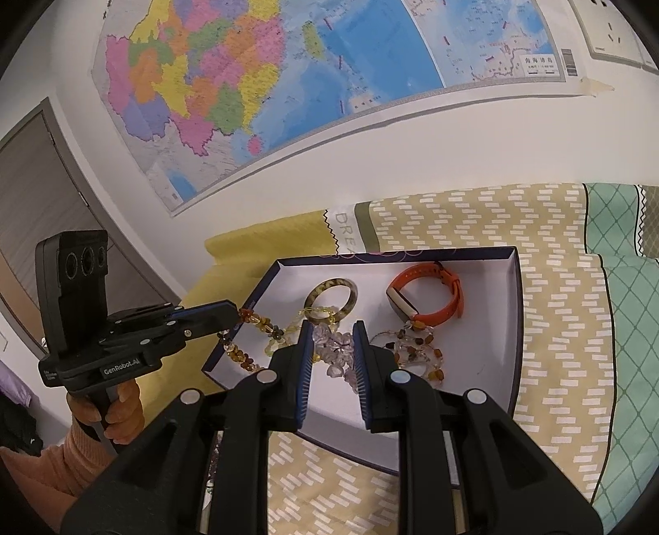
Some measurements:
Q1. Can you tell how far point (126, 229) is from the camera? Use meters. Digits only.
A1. 1.070

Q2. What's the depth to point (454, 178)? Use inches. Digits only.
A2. 9.9

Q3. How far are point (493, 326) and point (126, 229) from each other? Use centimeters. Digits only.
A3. 158.6

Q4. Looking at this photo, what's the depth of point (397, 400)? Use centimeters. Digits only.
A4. 7.1

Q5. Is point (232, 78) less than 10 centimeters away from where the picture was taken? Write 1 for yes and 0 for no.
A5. 0

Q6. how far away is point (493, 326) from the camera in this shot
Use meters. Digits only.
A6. 0.168

